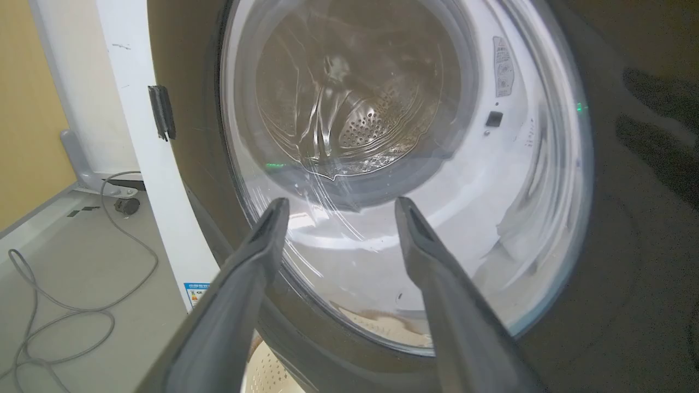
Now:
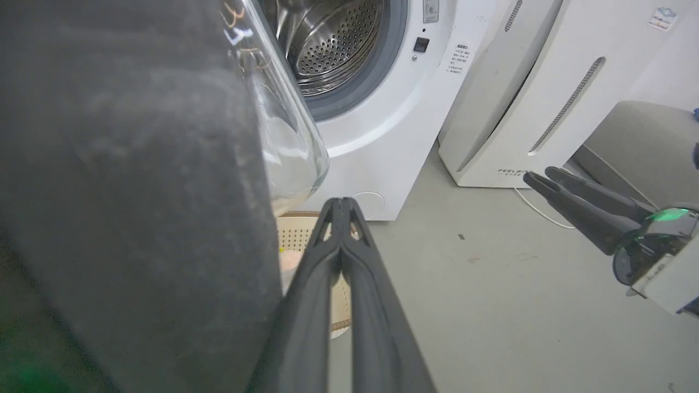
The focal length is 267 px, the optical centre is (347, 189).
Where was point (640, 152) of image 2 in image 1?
out of view
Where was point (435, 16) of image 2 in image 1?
[508, 90]
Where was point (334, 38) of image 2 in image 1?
[375, 113]
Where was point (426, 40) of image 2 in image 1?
[499, 114]
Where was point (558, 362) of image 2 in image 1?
out of view
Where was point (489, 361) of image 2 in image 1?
out of view
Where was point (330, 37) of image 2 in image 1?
[370, 112]
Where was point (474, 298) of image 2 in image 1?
out of view
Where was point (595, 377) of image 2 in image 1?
out of view
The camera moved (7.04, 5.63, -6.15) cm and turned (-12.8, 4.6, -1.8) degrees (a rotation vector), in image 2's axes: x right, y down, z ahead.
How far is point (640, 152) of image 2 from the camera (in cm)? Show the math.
In image 1: out of view, so can't triangulate
Depth by eye ≈ 103.3 cm
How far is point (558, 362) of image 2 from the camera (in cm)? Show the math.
In image 1: out of view, so can't triangulate
Depth by eye ≈ 56.6 cm
